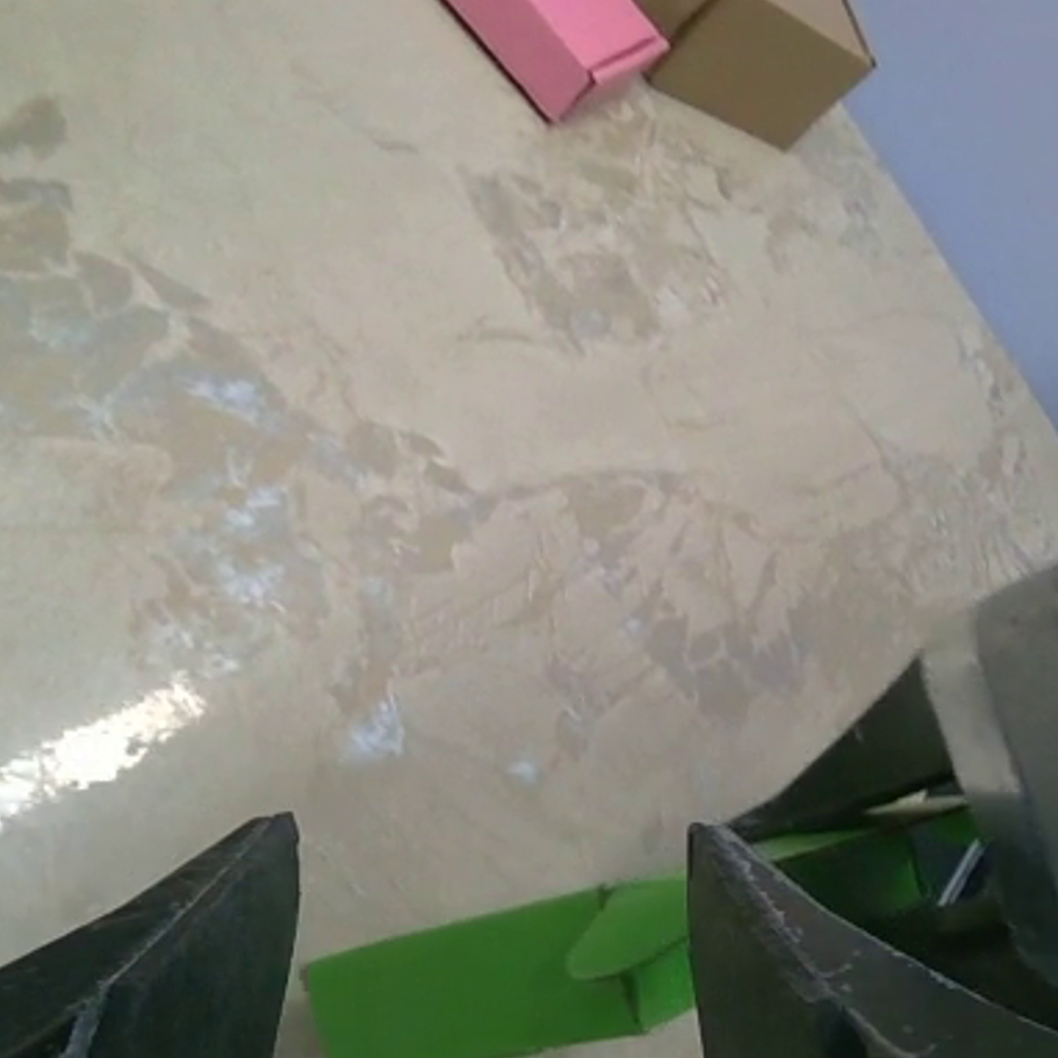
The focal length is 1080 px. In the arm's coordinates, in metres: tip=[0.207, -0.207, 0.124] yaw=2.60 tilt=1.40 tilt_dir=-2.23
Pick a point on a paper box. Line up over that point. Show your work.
Paper box: pixel (463, 1001)
Going straight down, the gripper lands at: (203, 1004)
Gap right in the image: about 0.025 m
Gap up in the image: about -0.008 m
Image right, in the arm's axes = (cos(yaw), sin(yaw)) = (cos(2.60), sin(2.60)) = (-0.857, 0.516)
Image up, in the arm's axes = (-sin(yaw), cos(yaw)) = (-0.516, -0.857)
Move = gap right * image right + gap up * image up = 0.025 * (-0.857, 0.516) + (-0.008) * (-0.516, -0.857) = (-0.017, 0.020) m
New position = tip + move = (0.207, -0.207) + (-0.017, 0.020) = (0.190, -0.187) m
Length of the move = sqrt((-0.017)^2 + 0.020^2) = 0.026 m
Already lined up (within 0.02 m)? 0.026 >= 0.02, so no
